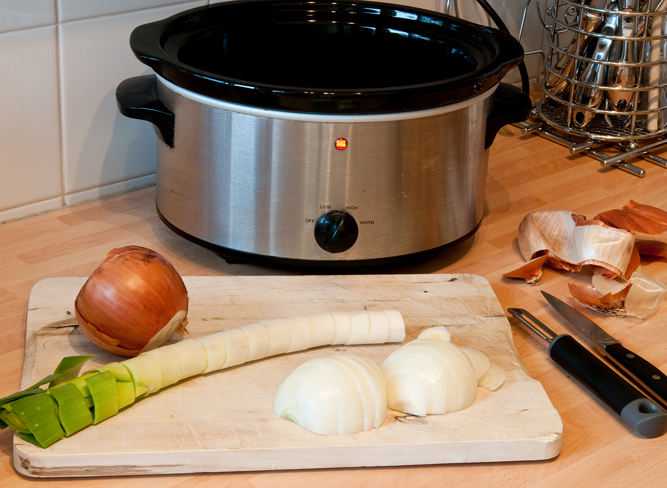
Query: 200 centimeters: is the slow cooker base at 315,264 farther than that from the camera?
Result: No
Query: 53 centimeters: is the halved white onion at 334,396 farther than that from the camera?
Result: Yes
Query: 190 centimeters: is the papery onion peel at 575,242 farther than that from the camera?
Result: No
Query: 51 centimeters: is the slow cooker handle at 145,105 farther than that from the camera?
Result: Yes
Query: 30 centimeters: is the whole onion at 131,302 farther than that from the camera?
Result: Yes
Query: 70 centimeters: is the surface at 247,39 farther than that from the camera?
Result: Yes
